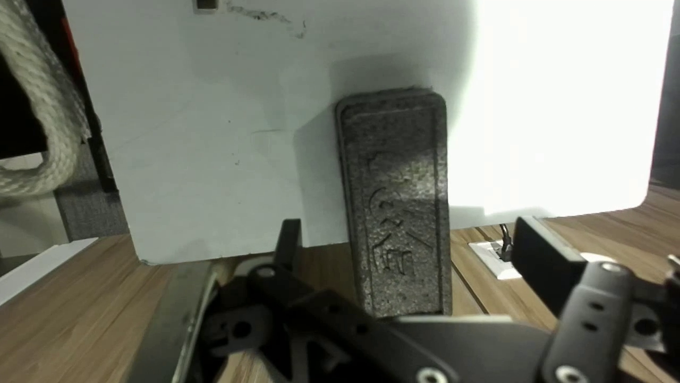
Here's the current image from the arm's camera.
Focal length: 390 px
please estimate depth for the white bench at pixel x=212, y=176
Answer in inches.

Approximately 8.5 inches.

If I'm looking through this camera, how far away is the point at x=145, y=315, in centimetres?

Approximately 66.8 centimetres.

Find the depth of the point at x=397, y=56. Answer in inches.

Approximately 7.9 inches.

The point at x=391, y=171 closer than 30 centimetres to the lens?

Yes.

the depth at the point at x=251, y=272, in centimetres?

Approximately 11.1 centimetres.

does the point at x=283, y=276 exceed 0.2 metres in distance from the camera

No.

